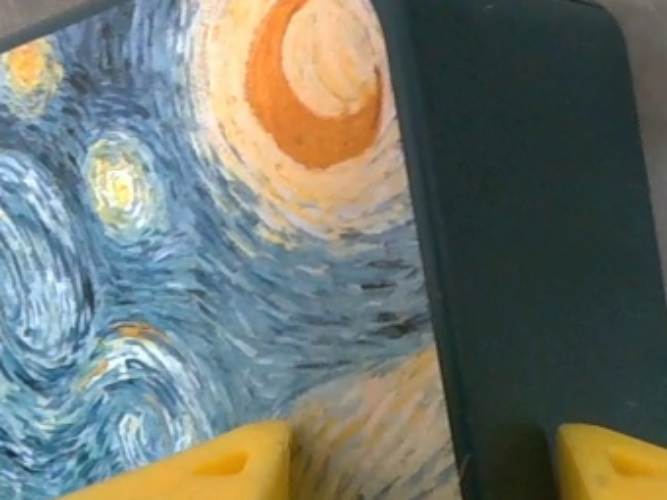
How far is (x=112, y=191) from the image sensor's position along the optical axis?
0.358 ft

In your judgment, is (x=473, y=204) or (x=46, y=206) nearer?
(x=473, y=204)

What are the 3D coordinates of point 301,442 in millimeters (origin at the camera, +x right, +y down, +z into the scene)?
(-4, 23, 96)

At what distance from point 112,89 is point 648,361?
91 millimetres

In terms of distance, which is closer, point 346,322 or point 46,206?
point 346,322

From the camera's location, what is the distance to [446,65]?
8.2 centimetres

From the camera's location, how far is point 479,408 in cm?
8.1

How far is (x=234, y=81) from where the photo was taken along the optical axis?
0.09m

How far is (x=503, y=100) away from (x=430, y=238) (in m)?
0.02

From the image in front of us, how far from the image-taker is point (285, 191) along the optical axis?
0.297 feet

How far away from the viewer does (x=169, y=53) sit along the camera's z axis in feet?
0.32

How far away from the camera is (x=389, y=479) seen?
87 millimetres

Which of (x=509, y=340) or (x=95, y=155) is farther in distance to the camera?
(x=95, y=155)

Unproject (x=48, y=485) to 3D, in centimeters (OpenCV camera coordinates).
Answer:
(-4.6, 3.8, 13.6)

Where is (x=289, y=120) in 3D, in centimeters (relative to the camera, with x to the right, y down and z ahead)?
(-0.5, -1.5, 8.8)

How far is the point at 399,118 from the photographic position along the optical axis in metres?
0.08

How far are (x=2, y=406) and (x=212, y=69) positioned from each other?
0.255ft

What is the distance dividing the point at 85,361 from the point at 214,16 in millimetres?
58

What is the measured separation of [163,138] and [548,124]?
0.05 metres

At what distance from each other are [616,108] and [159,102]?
0.07 meters

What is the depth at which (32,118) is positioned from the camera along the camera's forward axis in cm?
11.7
